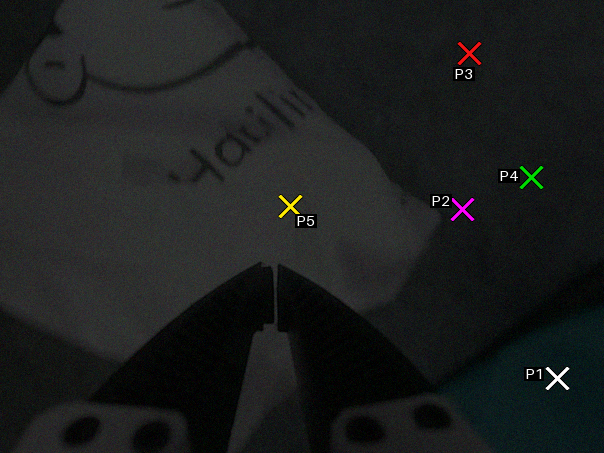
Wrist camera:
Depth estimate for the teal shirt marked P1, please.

19.9 centimeters

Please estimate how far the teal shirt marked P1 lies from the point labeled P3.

15.3 centimeters

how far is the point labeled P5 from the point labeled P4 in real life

11.5 centimeters

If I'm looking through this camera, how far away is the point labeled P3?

18.7 centimeters

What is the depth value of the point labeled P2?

20.5 centimeters

